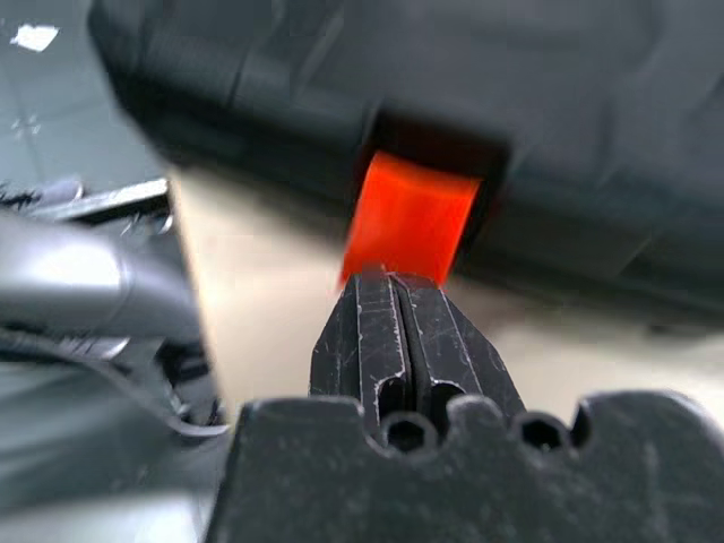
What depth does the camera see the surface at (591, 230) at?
Approximately 0.120 meters.
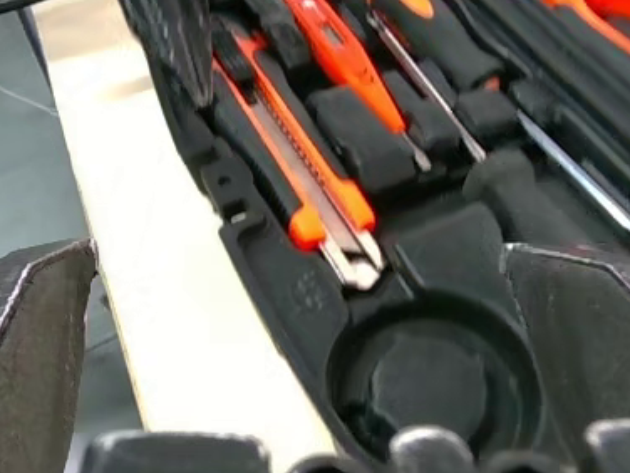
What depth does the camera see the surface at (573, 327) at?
Approximately 0.087 meters.
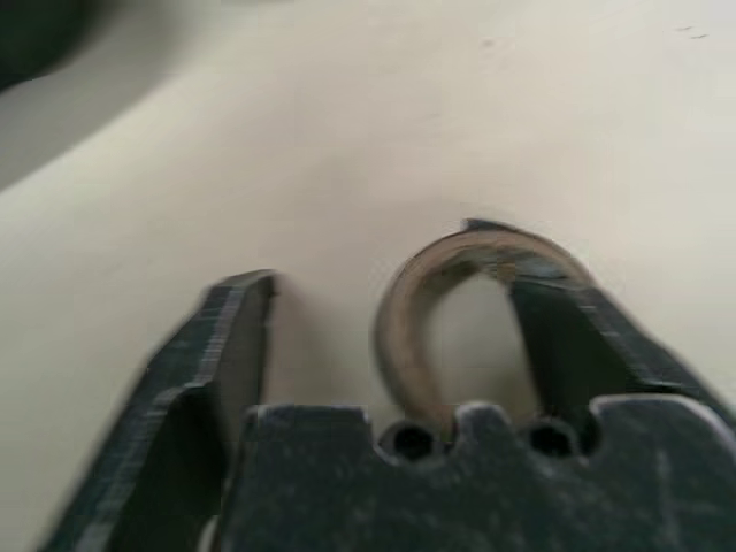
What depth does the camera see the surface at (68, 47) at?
Approximately 0.125 meters.
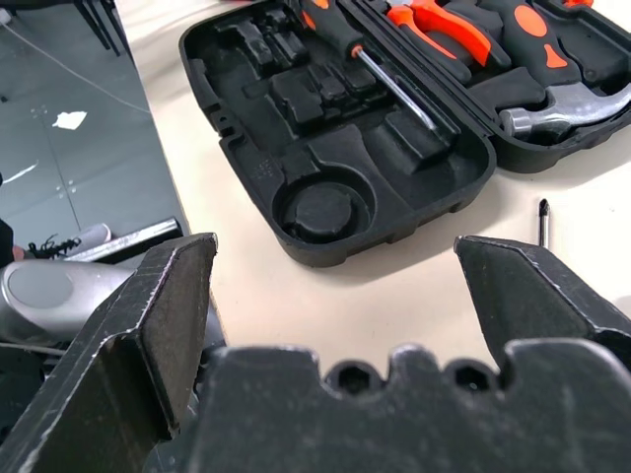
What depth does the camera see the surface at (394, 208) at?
Approximately 0.217 meters.
